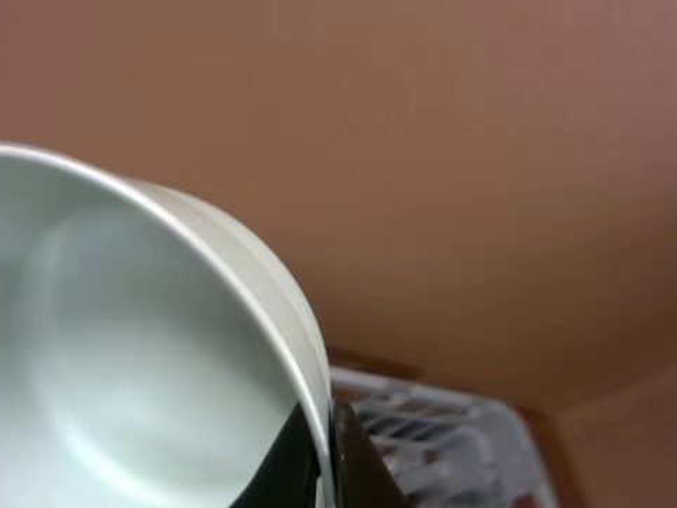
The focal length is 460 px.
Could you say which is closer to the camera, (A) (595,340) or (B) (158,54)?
(B) (158,54)

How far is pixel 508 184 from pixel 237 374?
0.787 feet

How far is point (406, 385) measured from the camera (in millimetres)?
365

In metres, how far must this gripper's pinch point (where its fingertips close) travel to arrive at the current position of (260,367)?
0.030

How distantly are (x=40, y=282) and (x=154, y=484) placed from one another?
6.3 centimetres

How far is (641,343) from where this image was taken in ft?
1.633

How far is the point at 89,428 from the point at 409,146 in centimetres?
21.6

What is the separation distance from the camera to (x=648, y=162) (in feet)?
0.988

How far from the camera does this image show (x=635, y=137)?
28.3 cm

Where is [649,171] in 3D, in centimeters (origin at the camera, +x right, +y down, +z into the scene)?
(20.5, -5.4, 30.7)

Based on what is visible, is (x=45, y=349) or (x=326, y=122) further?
(x=326, y=122)

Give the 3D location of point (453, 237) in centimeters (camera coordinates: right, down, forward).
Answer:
(8.4, -1.2, 33.8)

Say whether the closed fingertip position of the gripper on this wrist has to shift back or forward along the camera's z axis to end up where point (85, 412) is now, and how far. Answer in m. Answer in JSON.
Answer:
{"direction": "forward", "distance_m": 0.030}

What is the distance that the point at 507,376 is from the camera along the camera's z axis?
0.519 meters

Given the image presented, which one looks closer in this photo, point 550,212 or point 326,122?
point 326,122

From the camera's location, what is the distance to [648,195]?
0.324 metres

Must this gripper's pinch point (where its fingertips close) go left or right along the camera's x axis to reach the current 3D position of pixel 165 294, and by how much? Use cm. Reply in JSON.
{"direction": "left", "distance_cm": 4.2}

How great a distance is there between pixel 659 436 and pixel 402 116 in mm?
514

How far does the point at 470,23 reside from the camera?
0.218 m

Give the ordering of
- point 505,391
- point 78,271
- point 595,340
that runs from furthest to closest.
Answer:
point 505,391 > point 595,340 > point 78,271

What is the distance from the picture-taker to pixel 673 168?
307 mm

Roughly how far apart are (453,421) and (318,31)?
0.350 metres

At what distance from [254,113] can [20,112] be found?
0.392 feet

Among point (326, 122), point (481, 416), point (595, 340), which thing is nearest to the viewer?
point (326, 122)

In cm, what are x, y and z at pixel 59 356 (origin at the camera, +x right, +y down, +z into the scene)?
(-7.7, 2.8, 12.3)

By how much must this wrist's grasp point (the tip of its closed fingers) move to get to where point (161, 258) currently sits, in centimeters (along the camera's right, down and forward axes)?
(-4.1, -3.3, 2.0)

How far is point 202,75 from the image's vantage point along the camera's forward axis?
0.740 feet
